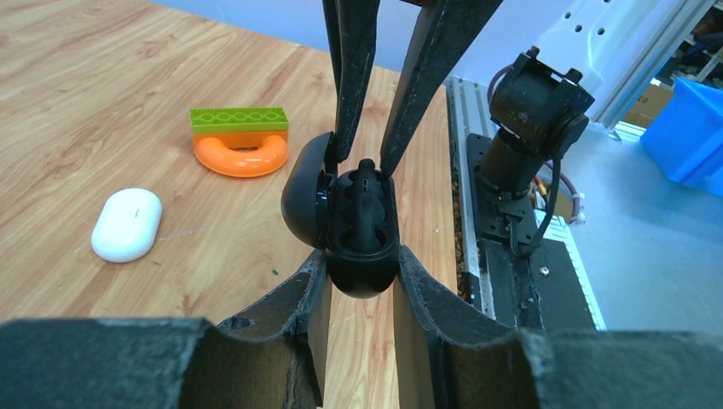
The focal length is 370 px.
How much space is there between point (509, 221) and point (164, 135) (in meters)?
0.38

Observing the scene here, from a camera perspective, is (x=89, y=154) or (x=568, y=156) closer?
(x=89, y=154)

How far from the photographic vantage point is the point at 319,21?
63.3 cm

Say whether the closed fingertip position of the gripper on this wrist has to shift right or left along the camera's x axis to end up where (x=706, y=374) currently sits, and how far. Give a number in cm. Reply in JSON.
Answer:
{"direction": "right", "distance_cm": 3.2}

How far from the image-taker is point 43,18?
49.3cm

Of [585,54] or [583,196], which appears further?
[583,196]

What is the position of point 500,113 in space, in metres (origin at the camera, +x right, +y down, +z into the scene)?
(0.135, -0.096, 0.373)

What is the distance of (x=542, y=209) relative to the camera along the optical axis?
0.44m

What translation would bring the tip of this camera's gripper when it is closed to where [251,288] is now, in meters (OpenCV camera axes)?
(-0.088, 0.044, 0.130)

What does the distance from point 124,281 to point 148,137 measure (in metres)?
0.18

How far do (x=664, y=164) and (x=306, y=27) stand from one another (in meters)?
0.64

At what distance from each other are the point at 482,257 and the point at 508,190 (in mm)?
106

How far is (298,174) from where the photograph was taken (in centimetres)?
11.8

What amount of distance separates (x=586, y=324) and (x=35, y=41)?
69.0 cm

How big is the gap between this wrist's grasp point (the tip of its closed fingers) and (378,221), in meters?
0.03

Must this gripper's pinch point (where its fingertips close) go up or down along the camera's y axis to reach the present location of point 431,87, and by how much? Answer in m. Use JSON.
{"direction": "up", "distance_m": 0.059}

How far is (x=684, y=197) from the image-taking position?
1.813 ft

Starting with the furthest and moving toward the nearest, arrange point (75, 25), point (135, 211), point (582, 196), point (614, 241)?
point (75, 25), point (582, 196), point (614, 241), point (135, 211)

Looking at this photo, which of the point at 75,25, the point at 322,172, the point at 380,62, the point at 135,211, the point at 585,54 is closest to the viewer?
the point at 322,172

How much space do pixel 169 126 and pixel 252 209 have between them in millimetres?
151

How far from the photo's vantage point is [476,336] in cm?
6.6

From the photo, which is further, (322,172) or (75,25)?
(75,25)

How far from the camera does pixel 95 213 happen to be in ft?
0.97

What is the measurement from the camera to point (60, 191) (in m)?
0.30

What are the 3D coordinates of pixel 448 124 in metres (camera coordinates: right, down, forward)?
(0.124, -0.128, 0.567)

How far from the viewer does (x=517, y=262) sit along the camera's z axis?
0.37 m

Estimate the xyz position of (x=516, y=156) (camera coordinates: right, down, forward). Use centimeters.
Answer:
(16.0, -5.6, 39.8)
